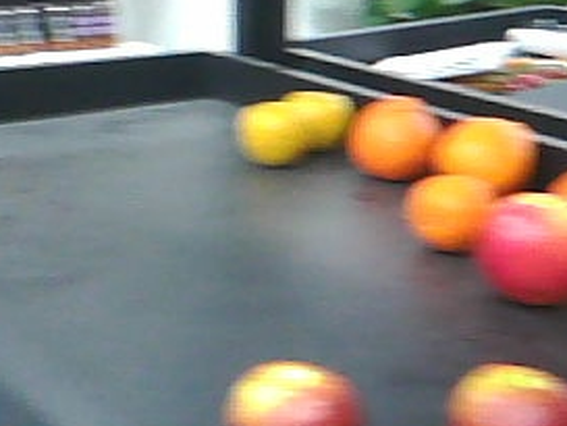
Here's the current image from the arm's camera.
1. From where this photo was taken, how far away is point (79, 190)? Tell me briefly.
About 112 centimetres from the camera.
2. I need to know which is nearer the camera, point (308, 264) or point (7, 144). Tell me briefly.
That's point (308, 264).
3. Depth comparison between point (383, 100) and point (495, 350): which is farther? Tell me briefly.
Point (383, 100).
